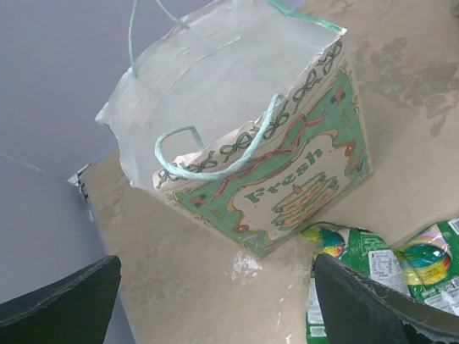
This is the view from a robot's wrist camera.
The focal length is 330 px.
[request] Tell the distance of the fingers tips to the green packet at pixel (x=451, y=262). Use centimetres.
[reply] 33.8 cm.
